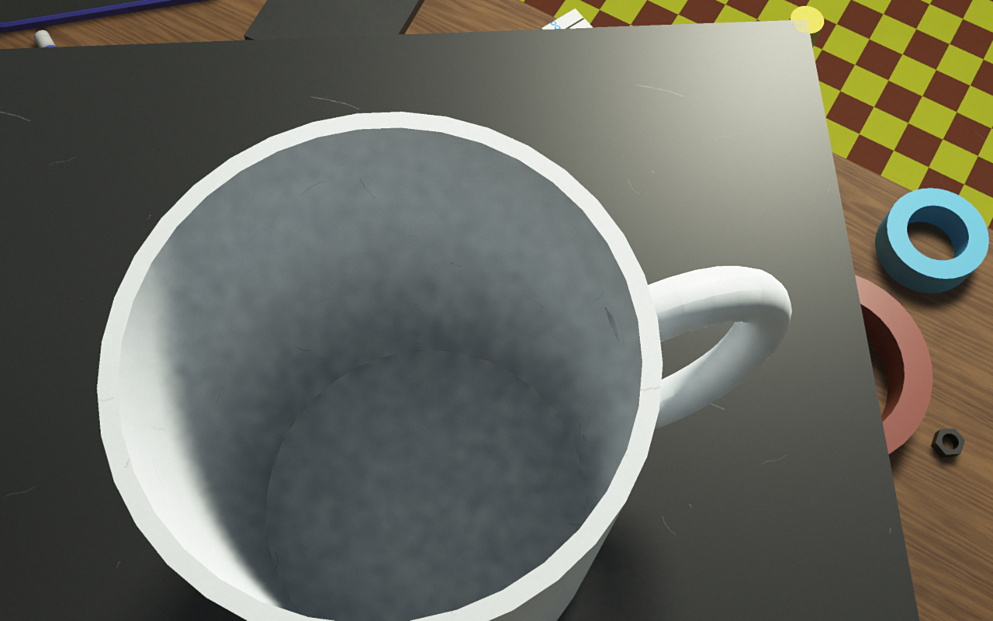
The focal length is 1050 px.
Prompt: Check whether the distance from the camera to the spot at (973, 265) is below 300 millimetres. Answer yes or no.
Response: No

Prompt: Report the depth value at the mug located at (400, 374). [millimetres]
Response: 271 millimetres

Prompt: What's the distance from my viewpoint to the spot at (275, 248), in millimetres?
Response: 197 millimetres

